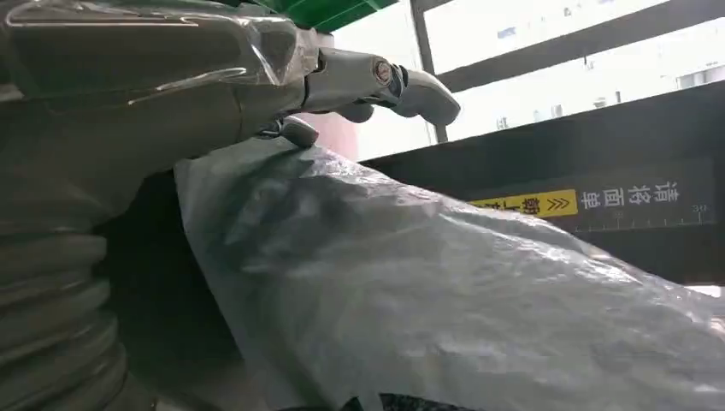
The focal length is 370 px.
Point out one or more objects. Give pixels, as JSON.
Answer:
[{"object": "parcel", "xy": [461, 291]}]

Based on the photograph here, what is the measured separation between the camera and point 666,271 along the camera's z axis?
11.33 inches
